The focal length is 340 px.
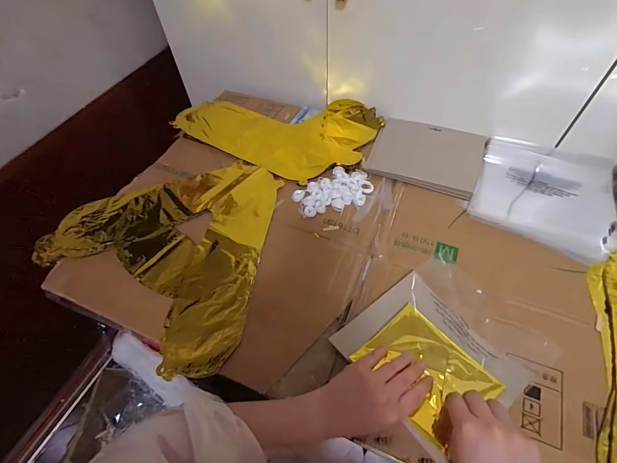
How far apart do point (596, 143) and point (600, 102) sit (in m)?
0.07

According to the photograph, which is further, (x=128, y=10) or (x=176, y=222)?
(x=128, y=10)

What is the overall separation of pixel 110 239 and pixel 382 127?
0.56 metres

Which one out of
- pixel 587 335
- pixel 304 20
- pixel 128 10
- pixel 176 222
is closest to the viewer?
pixel 587 335

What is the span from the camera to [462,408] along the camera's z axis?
0.34 m

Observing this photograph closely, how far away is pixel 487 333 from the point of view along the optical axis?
1.498ft

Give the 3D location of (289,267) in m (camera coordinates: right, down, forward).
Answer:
(-0.030, 0.057, 0.529)

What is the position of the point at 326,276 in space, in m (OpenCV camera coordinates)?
(0.027, 0.069, 0.522)

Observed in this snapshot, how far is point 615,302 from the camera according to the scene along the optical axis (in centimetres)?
47.5

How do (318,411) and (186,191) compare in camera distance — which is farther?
(186,191)

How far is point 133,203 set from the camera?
1.999 ft

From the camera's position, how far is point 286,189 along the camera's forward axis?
0.61m

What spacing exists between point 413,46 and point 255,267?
49.0 centimetres

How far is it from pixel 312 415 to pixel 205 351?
171 millimetres

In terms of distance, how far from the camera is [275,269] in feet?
1.73

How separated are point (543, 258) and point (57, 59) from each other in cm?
111.3

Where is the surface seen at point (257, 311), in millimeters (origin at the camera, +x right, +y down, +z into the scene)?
(-75, 117, 491)

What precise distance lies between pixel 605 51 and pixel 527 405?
523 millimetres

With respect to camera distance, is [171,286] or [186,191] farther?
[186,191]

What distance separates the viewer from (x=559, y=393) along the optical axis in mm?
418

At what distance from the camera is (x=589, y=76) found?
1.785ft

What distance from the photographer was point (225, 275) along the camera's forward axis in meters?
0.52

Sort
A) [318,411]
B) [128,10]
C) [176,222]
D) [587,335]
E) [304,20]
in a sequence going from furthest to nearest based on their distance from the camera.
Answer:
1. [128,10]
2. [304,20]
3. [176,222]
4. [587,335]
5. [318,411]
